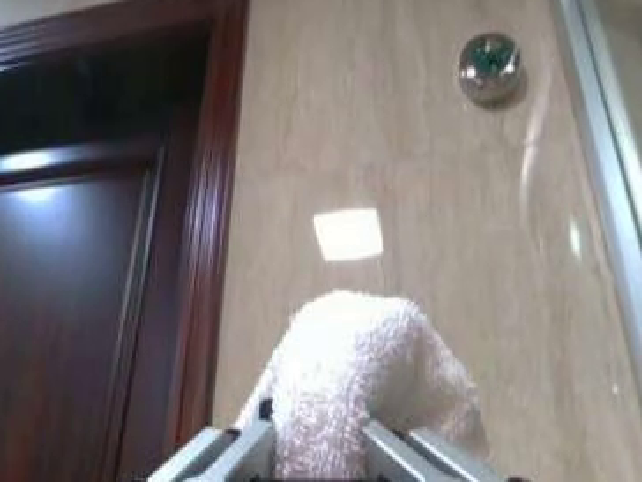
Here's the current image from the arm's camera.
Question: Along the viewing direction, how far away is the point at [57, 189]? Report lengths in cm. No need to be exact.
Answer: 106cm

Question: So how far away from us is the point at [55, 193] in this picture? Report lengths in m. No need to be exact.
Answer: 1.06m

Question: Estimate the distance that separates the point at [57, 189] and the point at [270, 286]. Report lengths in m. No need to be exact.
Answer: 0.53m

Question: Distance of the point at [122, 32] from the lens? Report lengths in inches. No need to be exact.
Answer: 40in

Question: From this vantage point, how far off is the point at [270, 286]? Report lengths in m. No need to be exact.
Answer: 0.79m

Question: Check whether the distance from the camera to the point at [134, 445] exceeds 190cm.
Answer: nope

